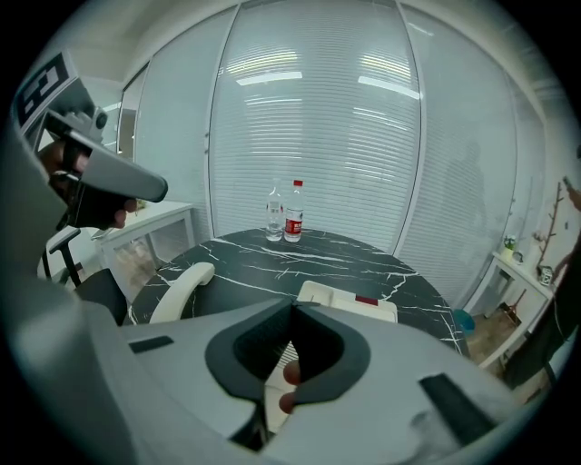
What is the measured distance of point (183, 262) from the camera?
0.33 meters

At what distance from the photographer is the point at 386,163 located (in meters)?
0.51

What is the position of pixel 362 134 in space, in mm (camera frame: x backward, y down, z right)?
(-491, -417, 316)

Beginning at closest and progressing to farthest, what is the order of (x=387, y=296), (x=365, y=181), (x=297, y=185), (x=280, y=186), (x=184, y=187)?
(x=387, y=296) → (x=297, y=185) → (x=365, y=181) → (x=280, y=186) → (x=184, y=187)

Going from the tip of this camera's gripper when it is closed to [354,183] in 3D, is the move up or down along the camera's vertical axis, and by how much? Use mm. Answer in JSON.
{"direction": "up", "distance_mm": 266}

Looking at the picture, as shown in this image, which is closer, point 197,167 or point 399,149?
point 399,149

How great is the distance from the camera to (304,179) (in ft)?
2.04

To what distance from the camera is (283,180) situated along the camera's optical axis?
0.65 m

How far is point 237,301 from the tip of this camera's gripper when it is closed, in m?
0.19

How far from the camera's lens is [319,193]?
0.63 meters

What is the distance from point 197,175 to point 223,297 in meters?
0.80

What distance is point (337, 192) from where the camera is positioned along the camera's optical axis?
2.002ft

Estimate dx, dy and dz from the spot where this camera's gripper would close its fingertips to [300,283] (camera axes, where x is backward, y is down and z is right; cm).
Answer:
(-20.5, 7.6, 2.9)

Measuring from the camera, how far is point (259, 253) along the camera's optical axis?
419mm

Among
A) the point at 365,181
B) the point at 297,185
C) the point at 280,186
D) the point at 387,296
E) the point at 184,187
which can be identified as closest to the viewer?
the point at 387,296

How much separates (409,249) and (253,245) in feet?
2.54

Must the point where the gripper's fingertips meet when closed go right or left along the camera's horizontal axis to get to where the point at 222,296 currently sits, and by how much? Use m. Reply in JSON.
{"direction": "left", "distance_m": 0.134}

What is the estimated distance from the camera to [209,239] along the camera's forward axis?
0.87 metres

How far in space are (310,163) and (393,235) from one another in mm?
555

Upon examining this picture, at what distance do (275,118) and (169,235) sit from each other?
3.977 ft

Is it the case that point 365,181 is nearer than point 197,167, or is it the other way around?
point 365,181

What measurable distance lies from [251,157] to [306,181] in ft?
1.02

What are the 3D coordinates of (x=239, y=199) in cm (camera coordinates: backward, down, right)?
(-73.1, -17.0, -29.1)

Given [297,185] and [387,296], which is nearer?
[387,296]

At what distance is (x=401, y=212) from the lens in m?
0.56

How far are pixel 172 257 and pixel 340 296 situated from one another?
1476mm

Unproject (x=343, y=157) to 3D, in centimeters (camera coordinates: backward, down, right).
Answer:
(-54.8, -32.2, 23.5)
